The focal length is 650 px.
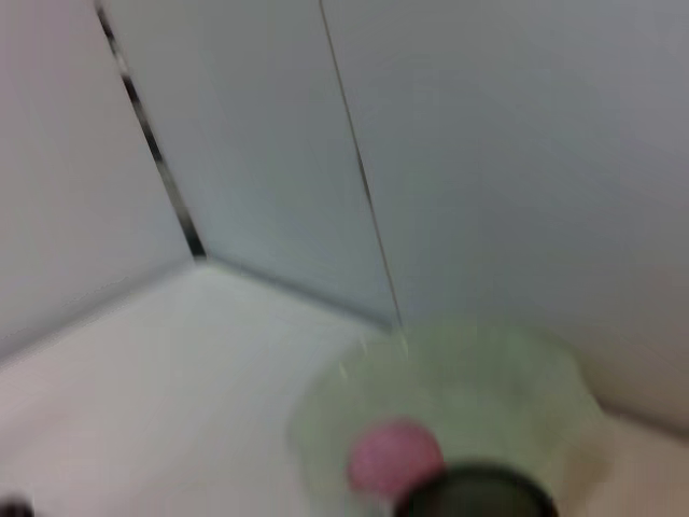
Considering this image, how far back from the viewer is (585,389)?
0.46 metres

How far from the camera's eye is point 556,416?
0.47 m

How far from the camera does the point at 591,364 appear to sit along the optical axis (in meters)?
0.49

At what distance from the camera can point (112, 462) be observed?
1.958ft

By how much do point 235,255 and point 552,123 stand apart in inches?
22.28

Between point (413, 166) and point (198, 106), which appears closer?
point (413, 166)

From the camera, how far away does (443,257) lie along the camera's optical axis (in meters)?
0.56

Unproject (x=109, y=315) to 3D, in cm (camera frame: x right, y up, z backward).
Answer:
(-32.5, -7.3, -87.9)

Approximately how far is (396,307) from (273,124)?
222 mm

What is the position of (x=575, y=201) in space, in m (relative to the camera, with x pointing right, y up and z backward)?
(0.147, 0.039, -0.432)

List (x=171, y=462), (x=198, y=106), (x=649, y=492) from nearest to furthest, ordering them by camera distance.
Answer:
(x=649, y=492) < (x=171, y=462) < (x=198, y=106)

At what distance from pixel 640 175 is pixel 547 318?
0.496 feet

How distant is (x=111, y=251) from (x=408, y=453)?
0.59m

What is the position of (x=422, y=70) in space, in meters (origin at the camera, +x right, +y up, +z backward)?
(0.051, 0.138, -0.475)

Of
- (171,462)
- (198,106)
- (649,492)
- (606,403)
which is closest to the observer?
(649,492)

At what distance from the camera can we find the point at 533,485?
338 millimetres

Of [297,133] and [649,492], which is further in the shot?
[297,133]

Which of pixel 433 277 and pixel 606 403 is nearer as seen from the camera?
pixel 606 403

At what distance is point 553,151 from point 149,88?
57.8 centimetres

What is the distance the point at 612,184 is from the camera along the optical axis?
0.41m

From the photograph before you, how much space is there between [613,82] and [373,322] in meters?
0.39

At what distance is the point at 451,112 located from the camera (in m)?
0.47

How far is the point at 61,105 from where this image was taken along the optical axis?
0.80m
